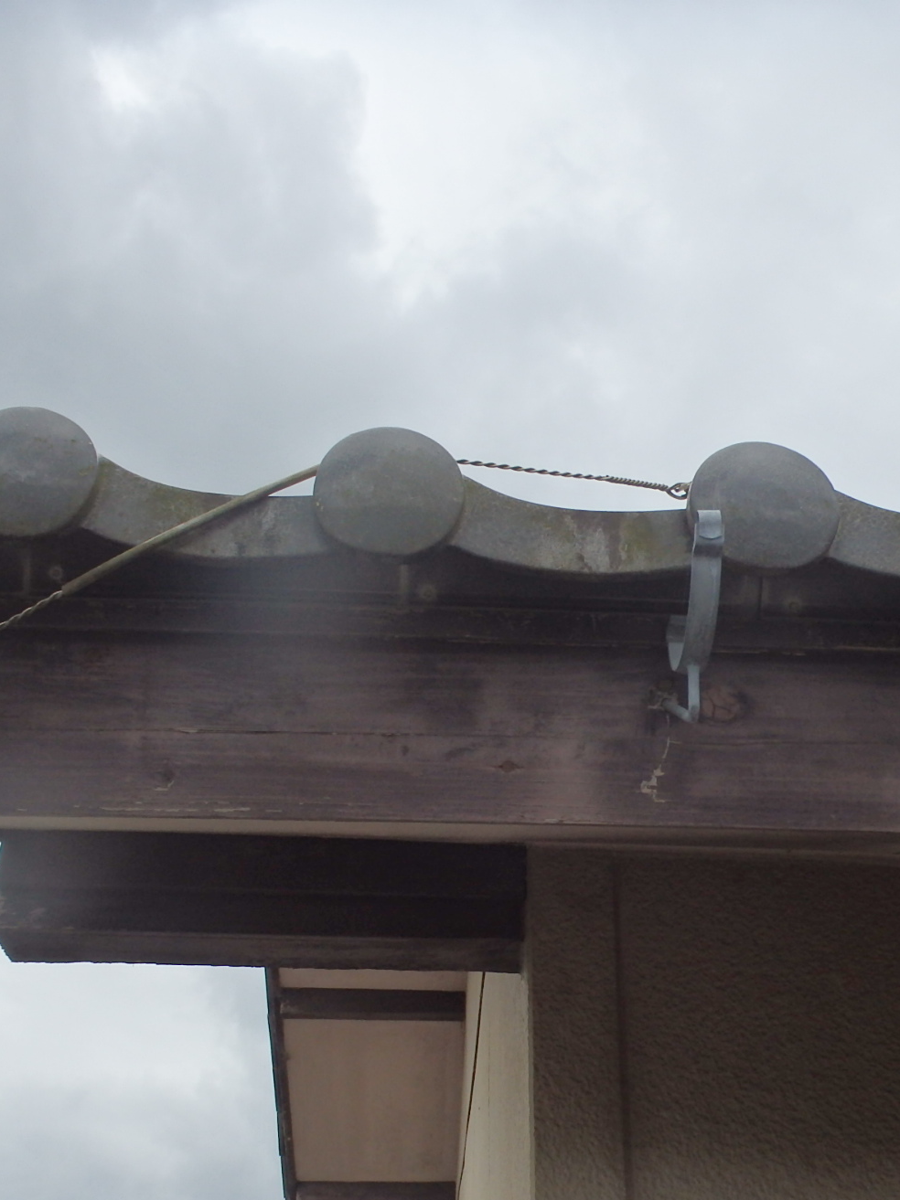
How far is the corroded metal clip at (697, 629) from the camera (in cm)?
102.3
